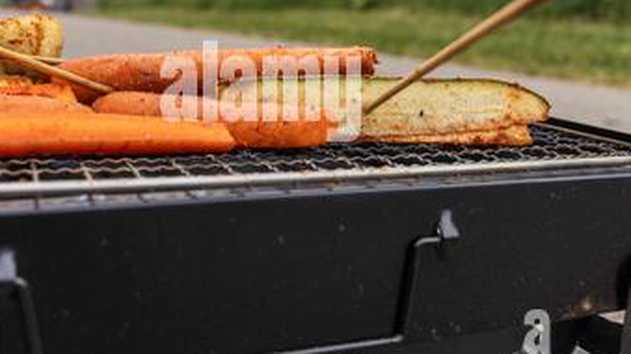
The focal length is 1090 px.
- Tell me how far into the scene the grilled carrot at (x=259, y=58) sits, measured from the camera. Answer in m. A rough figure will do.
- Its depth is about 0.49 meters.
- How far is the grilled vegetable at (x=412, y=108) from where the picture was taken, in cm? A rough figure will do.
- I'd say 50 centimeters.
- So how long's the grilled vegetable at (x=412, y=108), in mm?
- It's about 147 millimeters long.
